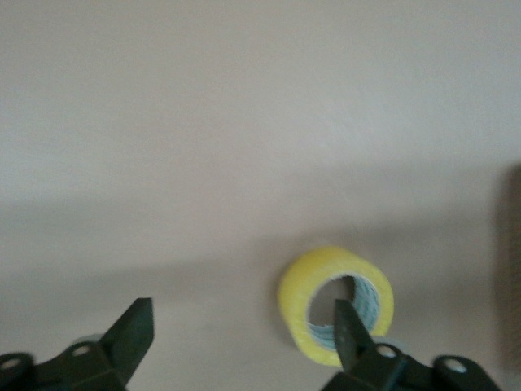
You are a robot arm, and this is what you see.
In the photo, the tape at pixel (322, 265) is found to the right of the gripper.
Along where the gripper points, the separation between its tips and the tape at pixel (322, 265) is 14 centimetres.
